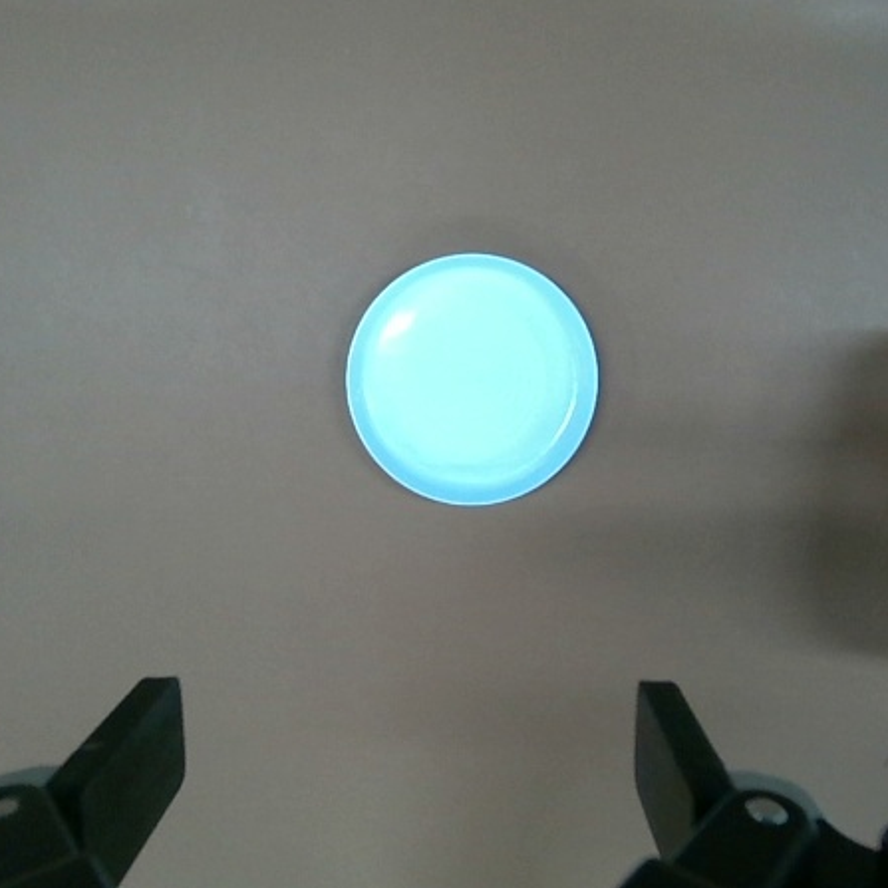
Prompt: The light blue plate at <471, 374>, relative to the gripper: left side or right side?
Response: right

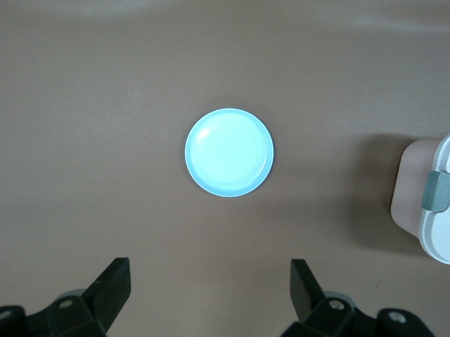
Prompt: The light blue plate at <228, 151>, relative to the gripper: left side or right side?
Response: right

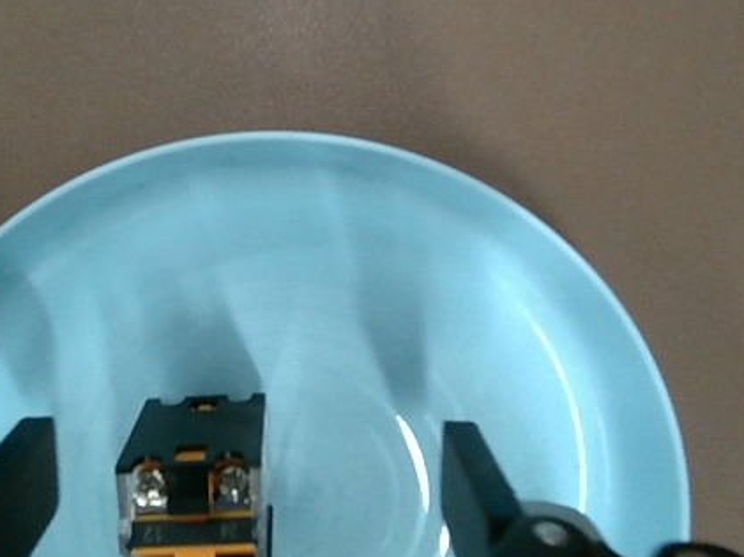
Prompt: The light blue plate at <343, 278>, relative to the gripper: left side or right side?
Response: right

